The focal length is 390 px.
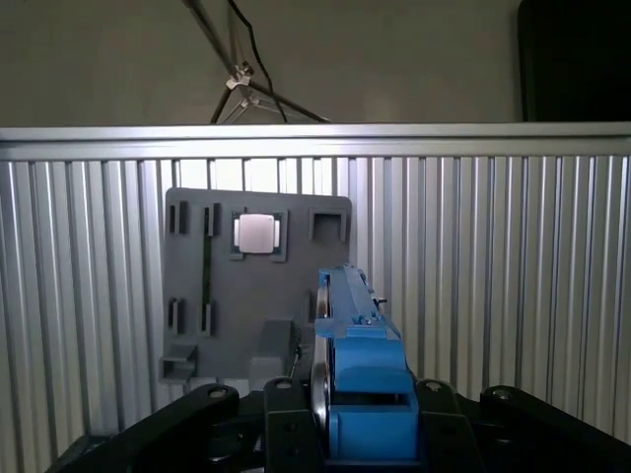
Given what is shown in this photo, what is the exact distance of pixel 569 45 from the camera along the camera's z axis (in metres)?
1.138

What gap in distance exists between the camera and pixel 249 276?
0.436 m

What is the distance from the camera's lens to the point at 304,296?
1.441 ft

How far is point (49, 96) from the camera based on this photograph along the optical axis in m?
1.219

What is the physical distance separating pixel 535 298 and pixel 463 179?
164mm

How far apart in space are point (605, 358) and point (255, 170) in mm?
467

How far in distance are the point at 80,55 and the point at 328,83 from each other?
30.91 inches

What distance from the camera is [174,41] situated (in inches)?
47.89

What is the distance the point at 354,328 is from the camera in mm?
120

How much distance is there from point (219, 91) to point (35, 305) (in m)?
0.957

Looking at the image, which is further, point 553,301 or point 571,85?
point 571,85

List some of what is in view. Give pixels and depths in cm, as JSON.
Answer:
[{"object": "disk", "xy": [347, 315], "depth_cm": 14.1}, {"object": "grey fixture", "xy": [238, 301], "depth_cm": 43.8}]

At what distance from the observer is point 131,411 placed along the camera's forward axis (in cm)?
45.0

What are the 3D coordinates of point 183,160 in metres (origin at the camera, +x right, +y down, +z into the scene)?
(-0.146, -0.091, 0.434)

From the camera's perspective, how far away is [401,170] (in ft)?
1.450

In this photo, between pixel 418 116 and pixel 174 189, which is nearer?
pixel 174 189

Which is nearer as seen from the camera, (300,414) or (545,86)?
(300,414)

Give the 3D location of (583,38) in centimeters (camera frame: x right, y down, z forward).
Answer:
(78.8, -59.8, 113.6)
